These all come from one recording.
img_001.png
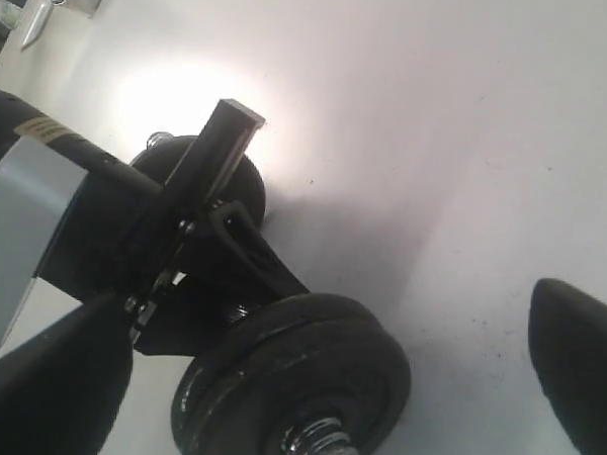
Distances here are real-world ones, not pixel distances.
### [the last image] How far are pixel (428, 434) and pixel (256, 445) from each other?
8 cm

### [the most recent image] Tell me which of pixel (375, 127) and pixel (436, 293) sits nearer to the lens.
pixel (436, 293)

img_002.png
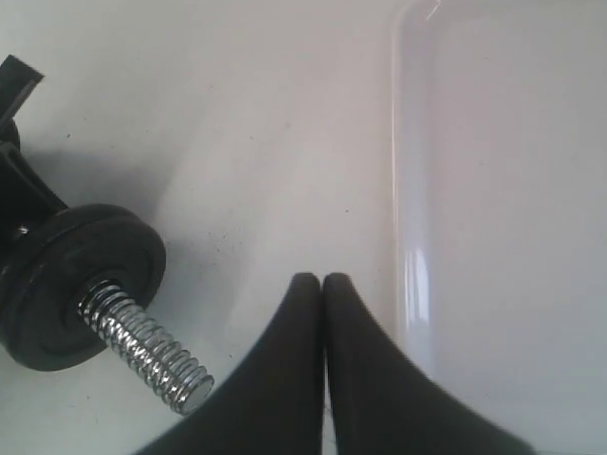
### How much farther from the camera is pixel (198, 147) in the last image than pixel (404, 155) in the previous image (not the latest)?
9 cm

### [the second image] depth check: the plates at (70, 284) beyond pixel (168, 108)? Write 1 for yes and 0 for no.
0

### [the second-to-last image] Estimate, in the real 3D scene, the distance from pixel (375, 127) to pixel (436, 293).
11 cm

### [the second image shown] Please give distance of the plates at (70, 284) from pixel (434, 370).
19 cm

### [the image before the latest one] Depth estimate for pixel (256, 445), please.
17 cm

